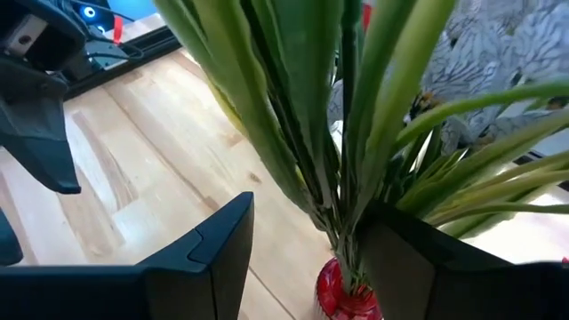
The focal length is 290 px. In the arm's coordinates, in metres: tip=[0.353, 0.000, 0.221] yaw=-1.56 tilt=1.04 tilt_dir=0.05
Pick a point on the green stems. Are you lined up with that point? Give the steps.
Green stems: at (338, 213)
Spot straight below the gripper: (310, 206)
Gap right in the picture ≈ 0.009 m
Gap up in the picture ≈ -0.008 m
Picture right, in the arm's axes = (cos(yaw), sin(yaw)) = (cos(-1.56), sin(-1.56)) = (0.011, -1.000)
Picture up, in the arm's axes = (-sin(yaw), cos(yaw)) = (1.000, 0.011)
Move = gap right · picture right + gap up · picture up = 0.009 · (0.011, -1.000) + (-0.008) · (1.000, 0.011) = (-0.008, -0.009) m
Target = tip + move = (0.353, 0.000) + (-0.008, -0.009) = (0.345, -0.009) m
Distance to move = √((-0.008)² + (-0.009)²) = 0.012 m
Lined up (within 0.02 m)? 0.012 < 0.02, so yes
